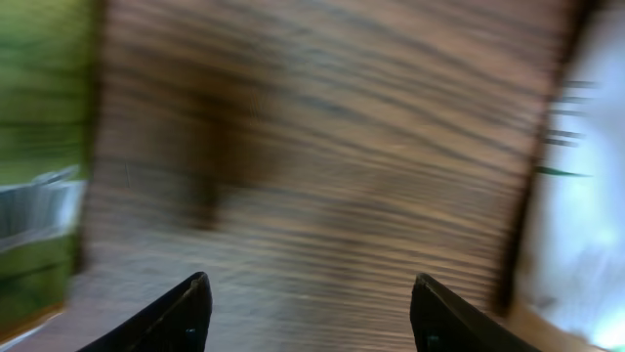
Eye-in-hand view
Prompt: From the tips of the fingers, how far forward along the approach axis is the green packet in cm?
Response: 0.7 centimetres.

Prompt: Do I correct left or right to get aligned with the green packet?
Response: Left.

Prompt: To center the gripper's aim on the green packet, which vertical direction in the camera picture?
Response: Up.

